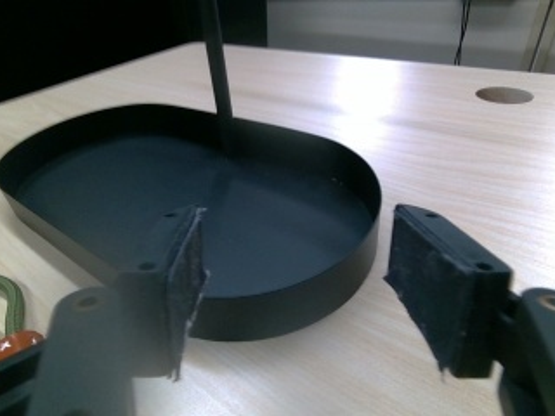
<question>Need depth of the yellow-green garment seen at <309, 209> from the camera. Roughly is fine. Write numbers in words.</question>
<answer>Not in the image.</answer>
